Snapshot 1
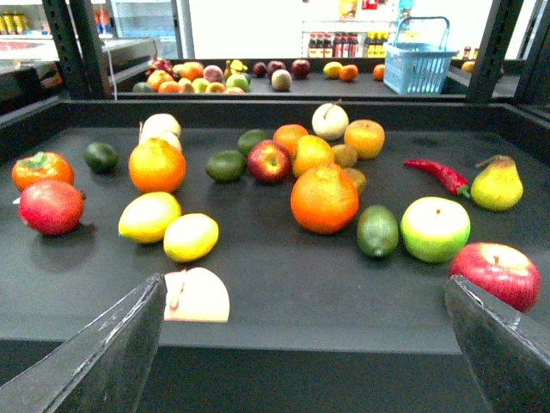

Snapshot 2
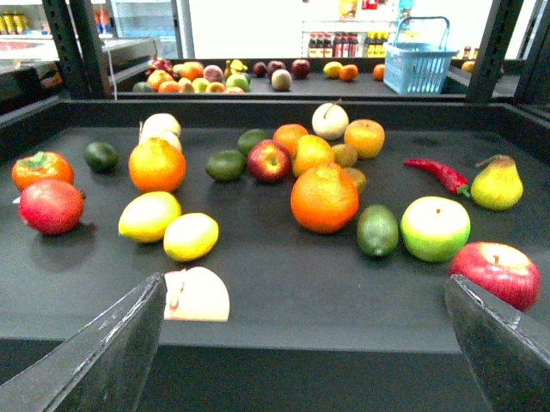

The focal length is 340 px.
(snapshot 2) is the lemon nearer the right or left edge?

Left

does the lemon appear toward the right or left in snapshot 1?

Left

